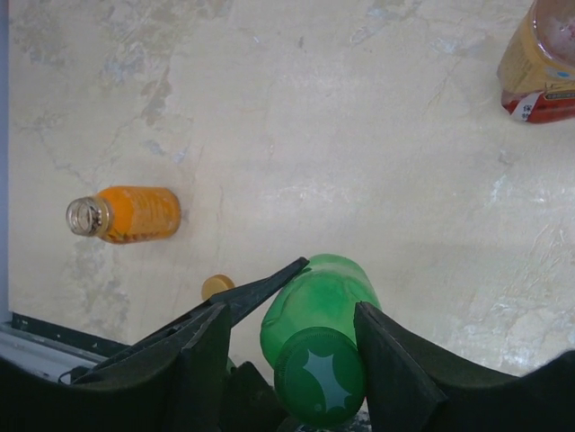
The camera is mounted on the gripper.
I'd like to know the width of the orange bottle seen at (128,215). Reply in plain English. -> The physical width of the orange bottle seen at (128,215) comes out to 59 mm.
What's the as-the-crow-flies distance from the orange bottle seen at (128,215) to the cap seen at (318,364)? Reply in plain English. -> The straight-line distance between the orange bottle seen at (128,215) and the cap seen at (318,364) is 336 mm.
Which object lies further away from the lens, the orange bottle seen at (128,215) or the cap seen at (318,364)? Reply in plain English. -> Between the orange bottle seen at (128,215) and the cap seen at (318,364), the more distant from the lens is the orange bottle.
